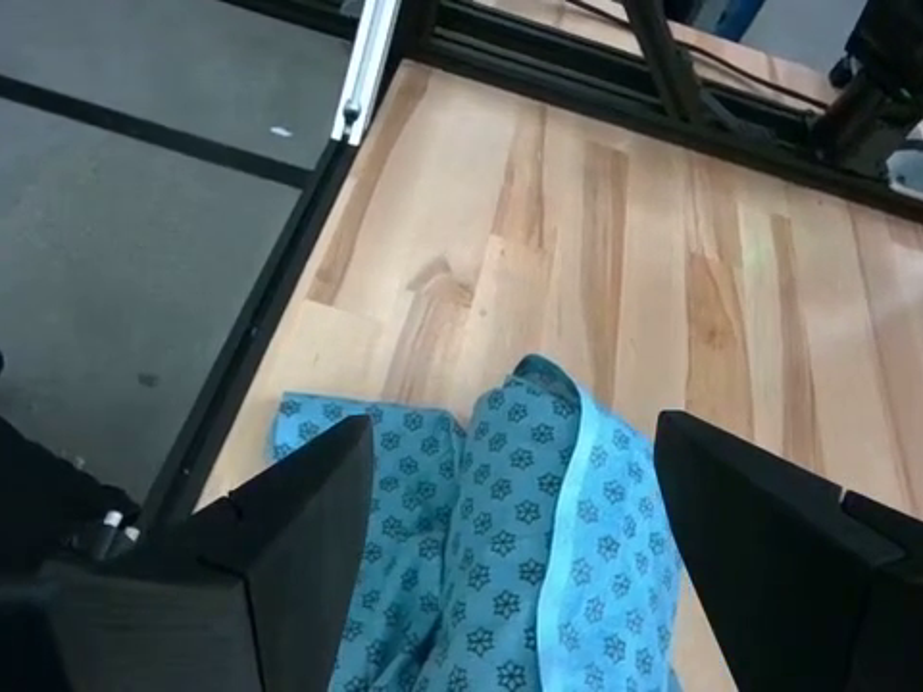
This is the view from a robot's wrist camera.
Input: How far above or below the gripper's pointing line does the cloth at x=529, y=502 sit in the in-hand camera?
a) up by 84 mm
b) down by 84 mm
Output: b
Input: What advance is still needed to bring the fingertips level with the cloth at x=529, y=502?
a) 206 mm
b) 106 mm
c) 55 mm
d) 28 mm
Output: b
